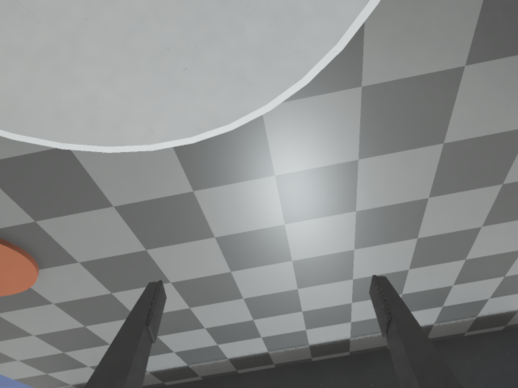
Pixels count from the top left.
more remote of the surface at (66, 133) and the surface at (241, 217) - The surface at (241, 217)
the surface at (325, 200) vs the surface at (218, 323) nearer - The surface at (325, 200)
straight-line distance the surface at (325, 200) to the surface at (319, 308) - 18.1 cm
